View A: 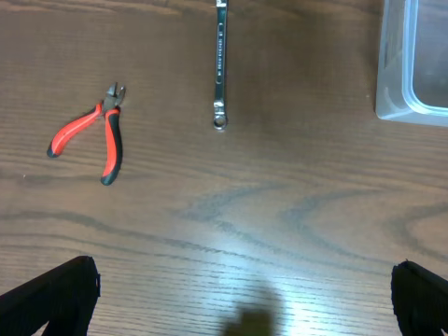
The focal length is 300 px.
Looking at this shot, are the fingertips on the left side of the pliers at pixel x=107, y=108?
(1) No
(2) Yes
1
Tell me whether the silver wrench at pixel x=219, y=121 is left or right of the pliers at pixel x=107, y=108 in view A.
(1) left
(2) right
2
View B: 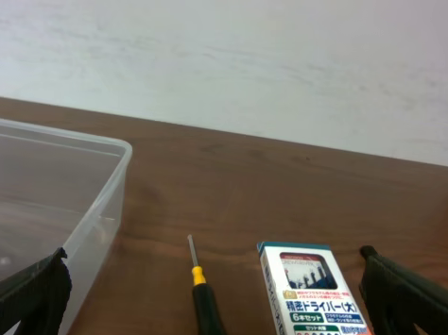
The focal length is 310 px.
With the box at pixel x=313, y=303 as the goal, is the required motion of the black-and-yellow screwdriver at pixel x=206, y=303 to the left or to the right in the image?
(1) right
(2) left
1
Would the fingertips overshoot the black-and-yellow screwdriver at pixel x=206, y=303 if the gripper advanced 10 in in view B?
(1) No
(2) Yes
2
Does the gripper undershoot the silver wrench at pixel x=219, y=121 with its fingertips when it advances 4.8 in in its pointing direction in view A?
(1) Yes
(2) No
1
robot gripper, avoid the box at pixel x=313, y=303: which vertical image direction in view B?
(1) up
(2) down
1
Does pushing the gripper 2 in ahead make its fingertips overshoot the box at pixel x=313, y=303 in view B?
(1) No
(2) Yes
1
